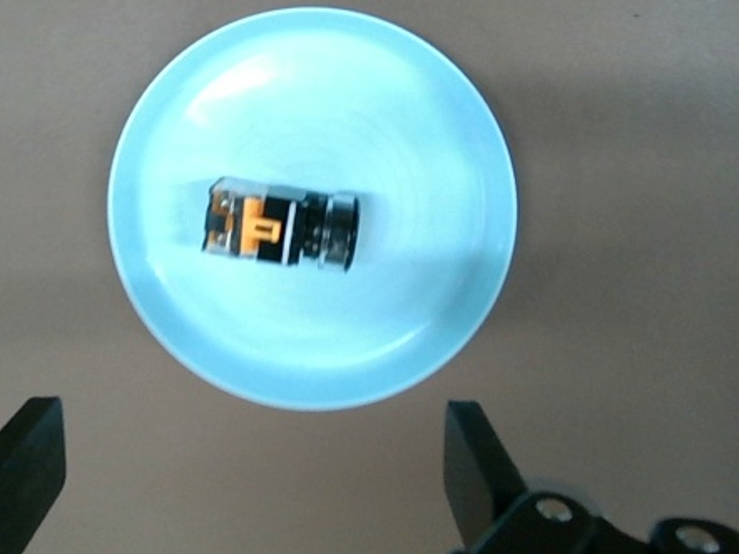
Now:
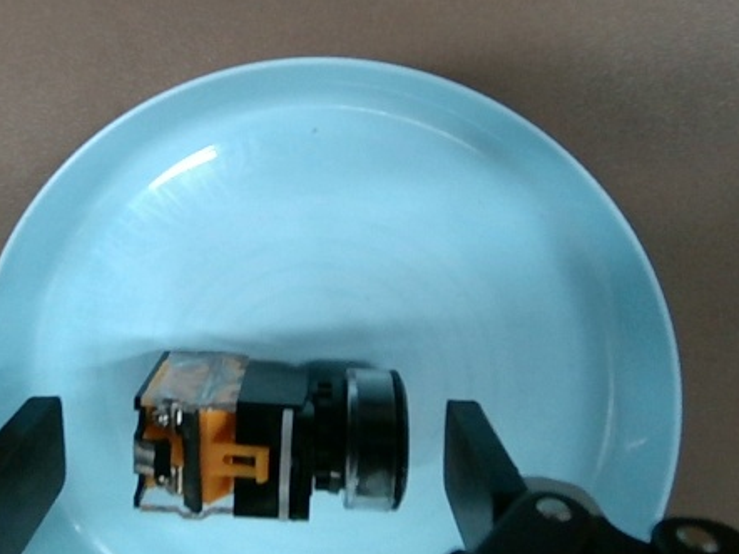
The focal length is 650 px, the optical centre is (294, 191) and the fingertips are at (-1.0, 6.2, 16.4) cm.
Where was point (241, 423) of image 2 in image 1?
[267, 208]
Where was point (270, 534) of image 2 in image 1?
[274, 279]
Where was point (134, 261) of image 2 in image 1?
[209, 121]
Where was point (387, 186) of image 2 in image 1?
[364, 90]
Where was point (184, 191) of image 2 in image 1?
[244, 82]
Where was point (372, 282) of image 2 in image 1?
[349, 146]
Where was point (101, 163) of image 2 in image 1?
[195, 59]
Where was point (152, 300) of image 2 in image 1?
[218, 144]
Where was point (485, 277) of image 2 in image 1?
[416, 149]
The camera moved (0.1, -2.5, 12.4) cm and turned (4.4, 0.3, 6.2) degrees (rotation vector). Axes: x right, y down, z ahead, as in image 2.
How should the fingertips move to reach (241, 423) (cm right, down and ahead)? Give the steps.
In image 1: (267, 208)
Lens distortion: small
With the camera's turn undone = (267, 208) rotated by (-4.4, -0.3, -6.2) degrees = (268, 261)
Parallax in y = 261 − 423 = -162 px
Pixels from centre = 261 − 191 = 70 px
Depth = (focal length × move down − pixels from centre × move ahead) ÷ parallax = (650 × (-2.5) − 70 × 12.4) ÷ (-162) = (-1625 − 868) ÷ (-162) = -2493 ÷ (-162) = 15.4 cm
Right of the camera = (x − centre x) × depth ÷ focal length = (241 − 294) × 15.4 ÷ 650 = -1.3 cm
Down from the camera = (y − centre y) × depth ÷ focal length = (423 − 191) × 15.4 ÷ 650 = 5.5 cm
From the fingertips = (right, down, depth) − fingertips = (-1.3, 5.5, 15.4) − (-1.0, 6.2, 16.4) = (-0.3, -0.7, -1.0) cm
Between the fingers? yes
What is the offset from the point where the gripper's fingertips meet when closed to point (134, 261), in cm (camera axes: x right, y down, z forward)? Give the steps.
In image 1: (209, 121)
Lens distortion: small
With the camera's turn undone = (209, 121) rotated by (-4.4, -0.3, -6.2) degrees = (202, 181)
Parallax in y = 181 − 261 = -80 px
Pixels from centre = 181 − 191 = -10 px
Depth = (focal length × move down − pixels from centre × move ahead) ÷ parallax = (650 × (-2.5) − (-10) × 12.4) ÷ (-80) = (-1625 − (-124)) ÷ (-80) = -1501 ÷ (-80) = 18.8 cm
Right of the camera = (x − centre x) × depth ÷ focal length = (134 − 294) × 18.8 ÷ 650 = -4.6 cm
Down from the camera = (y − centre y) × depth ÷ focal length = (261 − 191) × 18.8 ÷ 650 = 2.0 cm
From the fingertips = (right, down, depth) − fingertips = (-4.6, 2.0, 18.8) − (-1.0, 6.2, 16.4) = (-3.6, -4.2, 2.4) cm
Between the fingers? no
